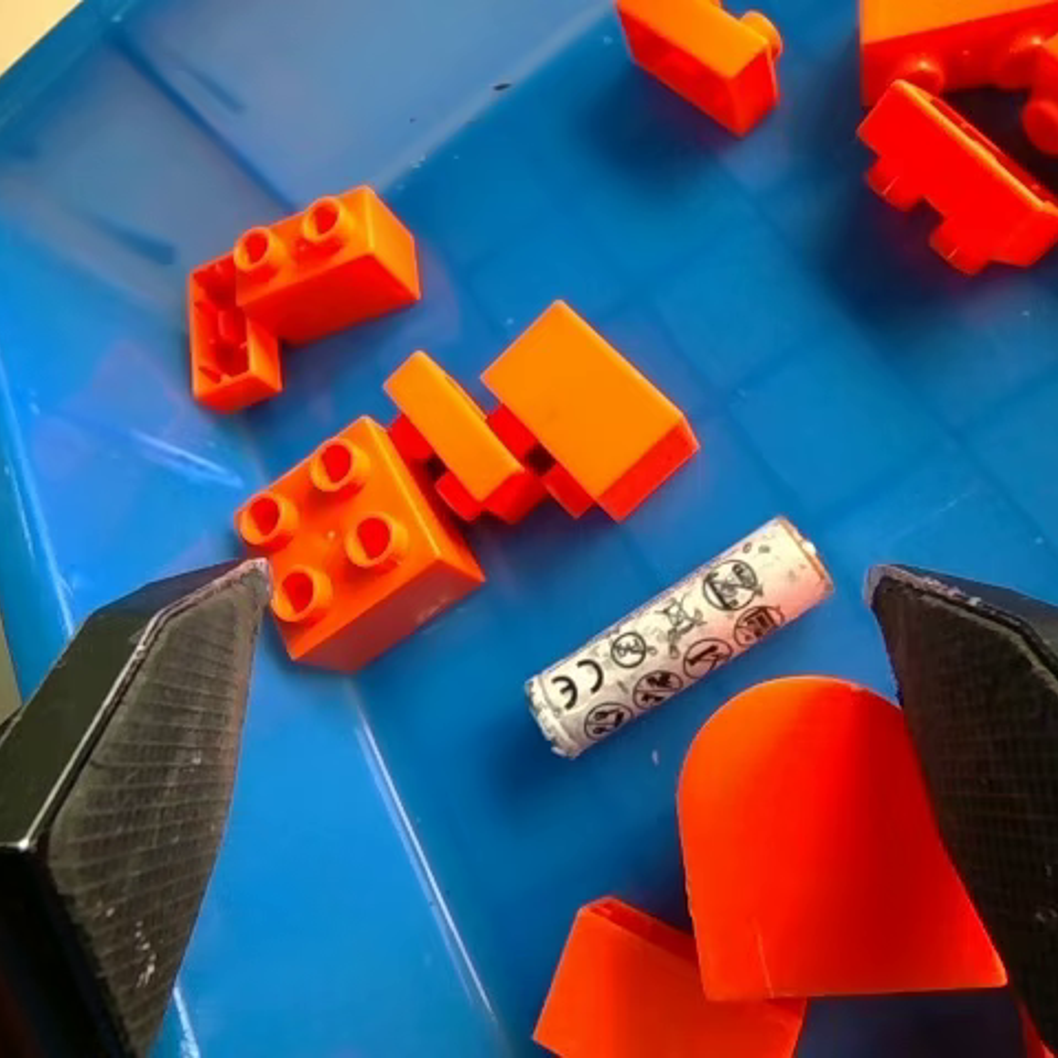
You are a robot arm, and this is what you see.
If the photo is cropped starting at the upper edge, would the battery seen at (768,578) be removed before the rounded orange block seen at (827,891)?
yes

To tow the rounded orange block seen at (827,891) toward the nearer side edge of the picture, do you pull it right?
yes

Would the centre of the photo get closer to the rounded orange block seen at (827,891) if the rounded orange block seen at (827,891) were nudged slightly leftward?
yes

